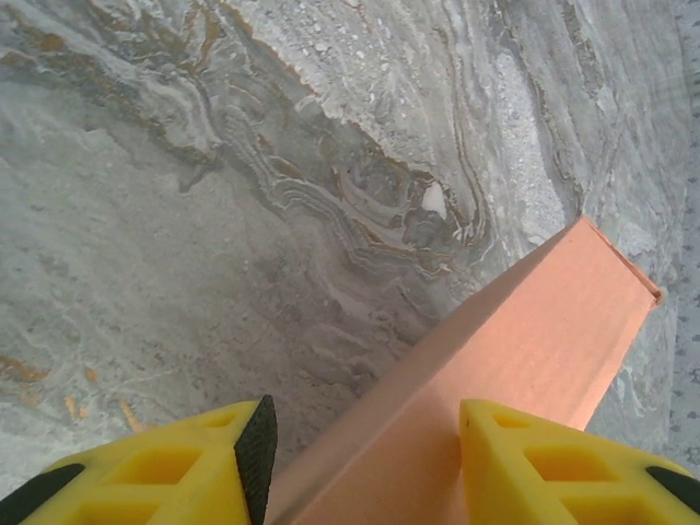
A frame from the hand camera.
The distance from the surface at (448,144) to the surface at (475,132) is 2.8 cm.
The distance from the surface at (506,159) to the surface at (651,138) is 35.3 cm.
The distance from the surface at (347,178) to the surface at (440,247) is 7.4 cm.
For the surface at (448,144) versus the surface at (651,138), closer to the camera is the surface at (448,144).
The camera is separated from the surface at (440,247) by 23.6 cm.
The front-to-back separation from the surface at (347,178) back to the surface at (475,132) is 6.7 cm.
